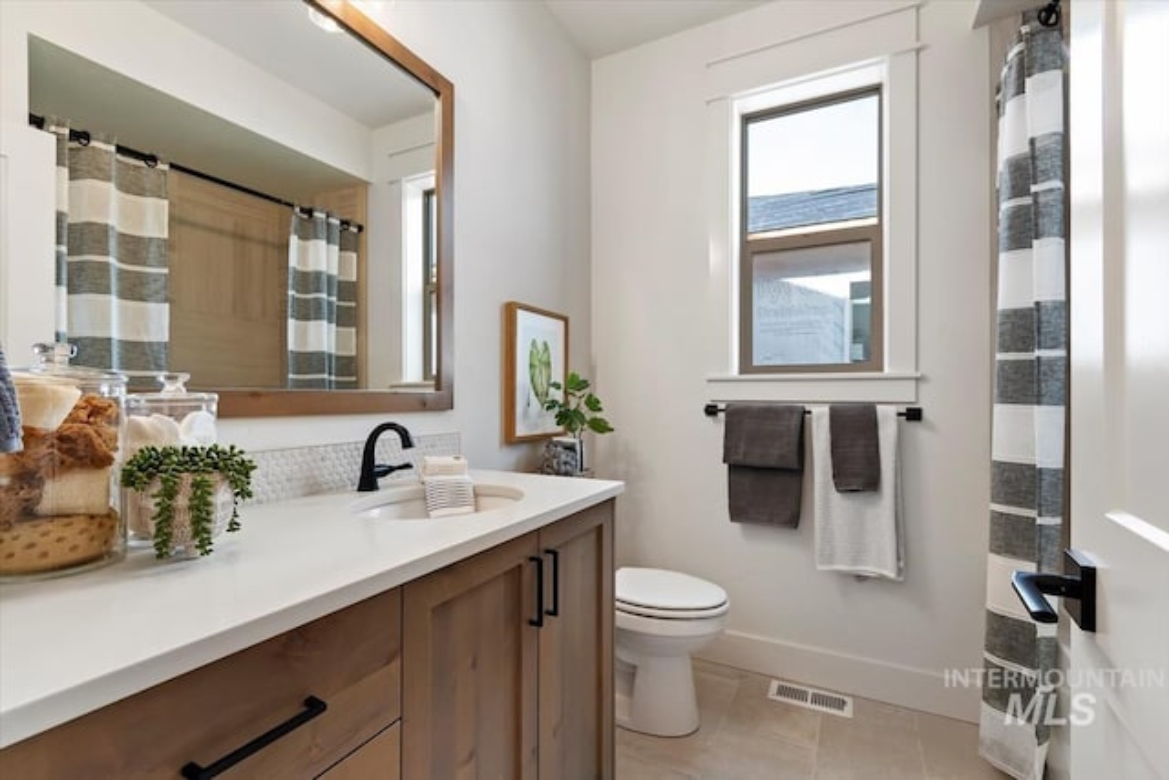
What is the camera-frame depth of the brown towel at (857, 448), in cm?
194.7
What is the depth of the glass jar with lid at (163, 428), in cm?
82.9
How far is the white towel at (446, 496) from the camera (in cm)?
129.8
